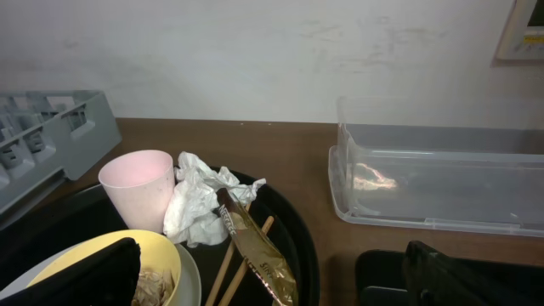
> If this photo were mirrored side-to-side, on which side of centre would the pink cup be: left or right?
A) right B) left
A
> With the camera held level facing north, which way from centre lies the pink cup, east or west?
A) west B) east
A
